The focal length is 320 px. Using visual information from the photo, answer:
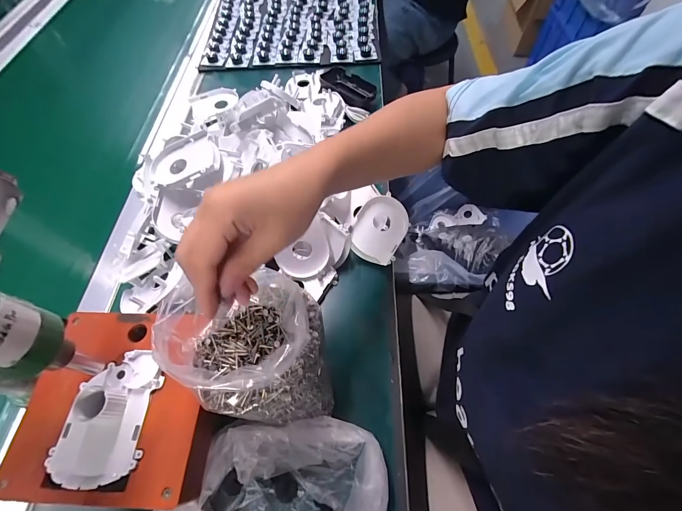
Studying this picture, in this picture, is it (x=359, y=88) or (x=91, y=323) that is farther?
(x=359, y=88)

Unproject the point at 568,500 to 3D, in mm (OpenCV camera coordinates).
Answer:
(132, 143, 186)

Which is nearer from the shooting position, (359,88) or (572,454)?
(572,454)

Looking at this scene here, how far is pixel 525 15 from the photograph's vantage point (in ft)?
4.59

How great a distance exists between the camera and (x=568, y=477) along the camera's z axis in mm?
189

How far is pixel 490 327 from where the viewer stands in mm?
267

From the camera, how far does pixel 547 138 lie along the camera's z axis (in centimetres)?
24.5

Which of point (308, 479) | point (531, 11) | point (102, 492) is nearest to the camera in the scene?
point (102, 492)

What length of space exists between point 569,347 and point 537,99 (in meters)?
0.18

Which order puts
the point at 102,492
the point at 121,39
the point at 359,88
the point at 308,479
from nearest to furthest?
the point at 102,492 → the point at 308,479 → the point at 359,88 → the point at 121,39

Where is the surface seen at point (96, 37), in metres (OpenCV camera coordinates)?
(-0.746, -0.665, 0.977)

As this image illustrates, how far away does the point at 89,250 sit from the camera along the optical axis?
2.974ft

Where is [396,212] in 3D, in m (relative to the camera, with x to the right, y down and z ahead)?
(0.071, -0.055, 0.409)

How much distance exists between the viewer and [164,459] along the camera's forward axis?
0.26m

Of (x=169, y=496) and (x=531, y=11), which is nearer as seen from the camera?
(x=169, y=496)

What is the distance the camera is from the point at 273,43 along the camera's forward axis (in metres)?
0.65

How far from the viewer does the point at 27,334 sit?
7.13 inches

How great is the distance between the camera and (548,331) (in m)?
0.22

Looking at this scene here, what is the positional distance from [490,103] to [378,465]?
331 mm

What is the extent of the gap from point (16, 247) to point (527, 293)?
110.0cm

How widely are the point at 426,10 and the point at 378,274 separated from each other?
3.216ft

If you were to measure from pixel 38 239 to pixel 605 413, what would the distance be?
3.690 ft

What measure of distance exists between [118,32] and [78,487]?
1262mm
